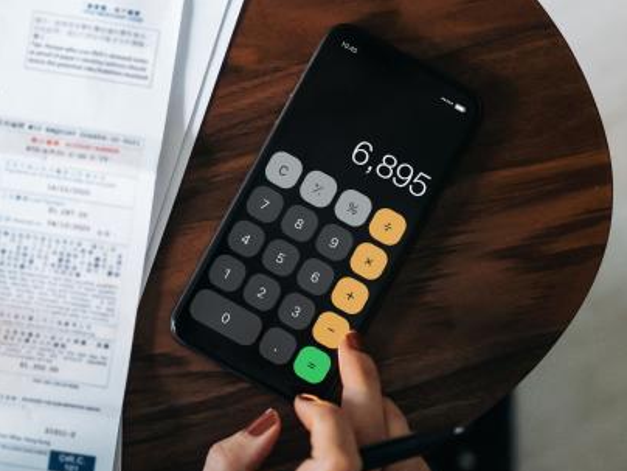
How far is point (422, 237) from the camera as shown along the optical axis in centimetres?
62

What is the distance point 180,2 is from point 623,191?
1.87ft

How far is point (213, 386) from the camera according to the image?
60cm

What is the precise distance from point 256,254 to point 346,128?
8cm

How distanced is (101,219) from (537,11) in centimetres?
26

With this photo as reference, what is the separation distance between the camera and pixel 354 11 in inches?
24.4

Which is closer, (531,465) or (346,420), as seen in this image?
(346,420)

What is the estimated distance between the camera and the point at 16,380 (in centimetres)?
58

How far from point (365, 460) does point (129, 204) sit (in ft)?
0.58

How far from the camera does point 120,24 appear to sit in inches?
23.8

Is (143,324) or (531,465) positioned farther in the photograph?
(531,465)

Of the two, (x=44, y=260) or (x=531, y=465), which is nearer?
(x=44, y=260)

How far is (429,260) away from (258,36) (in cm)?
15

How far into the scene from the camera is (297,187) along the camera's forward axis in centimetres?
61

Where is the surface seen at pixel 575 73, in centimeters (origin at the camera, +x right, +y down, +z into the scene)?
(14, -9, 64)

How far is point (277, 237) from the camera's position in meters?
0.61

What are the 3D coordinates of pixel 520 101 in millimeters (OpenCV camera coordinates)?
(109, -71, 629)

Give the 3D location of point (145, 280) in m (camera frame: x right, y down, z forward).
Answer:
(-0.09, 0.02, 0.60)

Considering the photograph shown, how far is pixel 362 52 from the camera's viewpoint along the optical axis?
62 centimetres

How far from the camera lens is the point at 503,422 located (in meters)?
1.01

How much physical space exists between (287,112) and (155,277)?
111 millimetres
